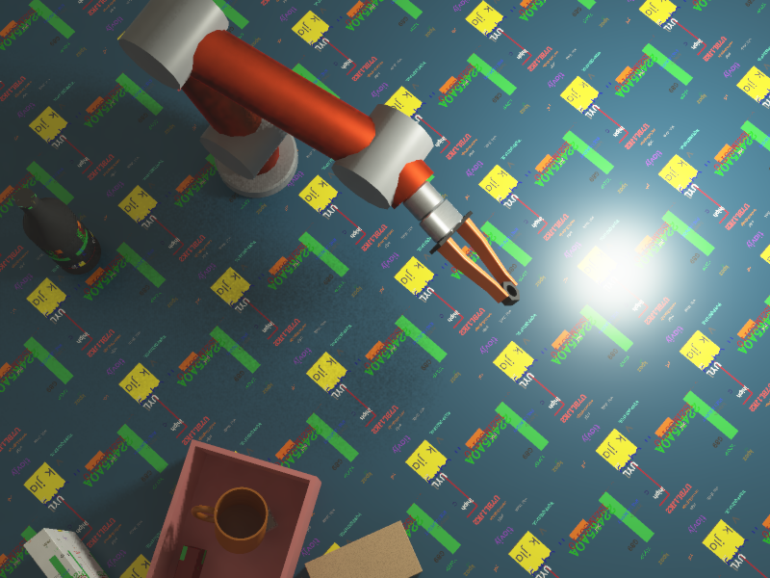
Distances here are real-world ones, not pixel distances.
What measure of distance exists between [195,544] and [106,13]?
3.105ft

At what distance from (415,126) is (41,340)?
73.2 centimetres

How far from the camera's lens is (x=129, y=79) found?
2.06m

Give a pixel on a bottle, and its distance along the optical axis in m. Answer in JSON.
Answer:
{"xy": [58, 232], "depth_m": 1.785}

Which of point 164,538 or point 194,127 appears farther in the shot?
point 194,127

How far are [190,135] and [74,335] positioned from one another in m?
0.40

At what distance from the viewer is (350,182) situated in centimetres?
176.4

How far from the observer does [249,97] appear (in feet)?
5.50

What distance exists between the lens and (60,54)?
2070 millimetres

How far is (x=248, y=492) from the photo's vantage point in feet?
5.75

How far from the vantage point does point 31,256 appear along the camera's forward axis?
198.3 cm

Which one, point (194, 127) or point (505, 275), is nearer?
point (505, 275)

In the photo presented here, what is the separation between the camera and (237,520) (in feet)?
5.99

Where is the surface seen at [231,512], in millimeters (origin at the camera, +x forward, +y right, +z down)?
(1831, -240, 348)

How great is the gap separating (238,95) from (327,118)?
132 mm

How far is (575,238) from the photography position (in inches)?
78.12

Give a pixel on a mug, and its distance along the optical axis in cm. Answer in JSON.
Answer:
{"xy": [237, 519], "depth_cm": 182.8}

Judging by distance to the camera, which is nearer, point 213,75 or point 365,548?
point 213,75

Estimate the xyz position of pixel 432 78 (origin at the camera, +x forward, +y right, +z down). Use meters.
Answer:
(2.054, 0.084, -0.369)
